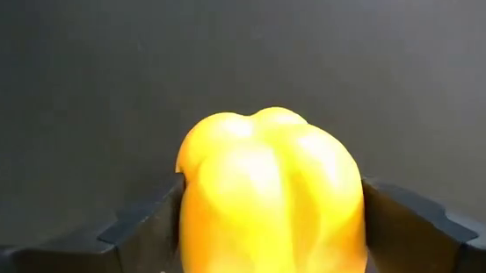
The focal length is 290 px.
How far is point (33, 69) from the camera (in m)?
0.138
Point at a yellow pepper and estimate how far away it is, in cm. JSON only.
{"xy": [272, 240], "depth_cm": 8.1}
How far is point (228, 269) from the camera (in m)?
0.081
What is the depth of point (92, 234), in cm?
6.2
